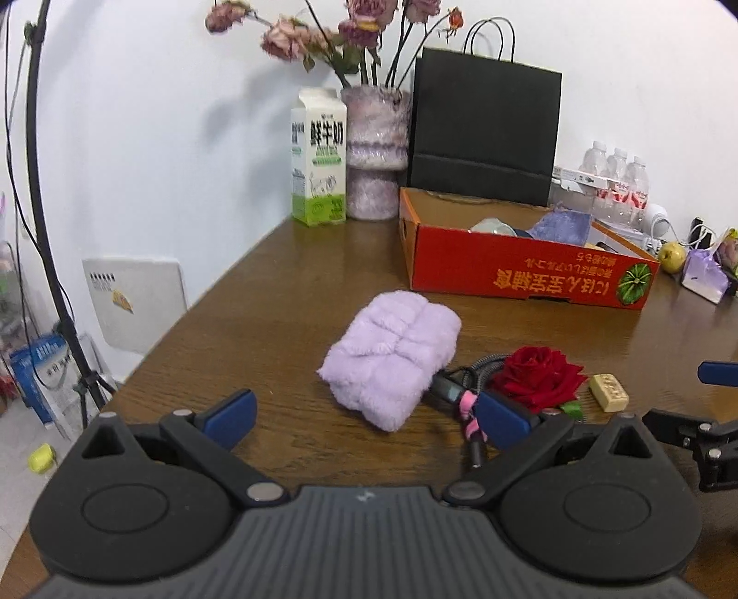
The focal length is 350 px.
Distance of the purple cloth at <561, 225> from the lens? No need to be exact. Don't use digits.
Forty-two centimetres
What distance is the surface at <400, 288> from the camera at? No need to be exact. Don't use digits.
Thirty-six centimetres
What is the distance between the camera and the brown desk at <286, 294>? No need to be exact. Don't use digits.
Thirty-four centimetres
is the folded towel at <392, 357> behind the surface at <538, 296> depth-wise
Nope
What depth would a depth sensor at the camera report for the black paper bag at <485, 124>? No need to be exact. Don't use digits.
Fifty-one centimetres
Please compute the straight-line distance between the milk carton at <318, 158> and the folded towel at <392, 357>. No need to be exact. Don't use digits.
Forty-four centimetres
Distance from the surface at <168, 64> to the purple cloth at <561, 225>? No need to be exact. Don't use digits.
Eighty-nine centimetres
closer one? the surface at <362, 381> / the milk carton at <318, 158>
The surface at <362, 381>
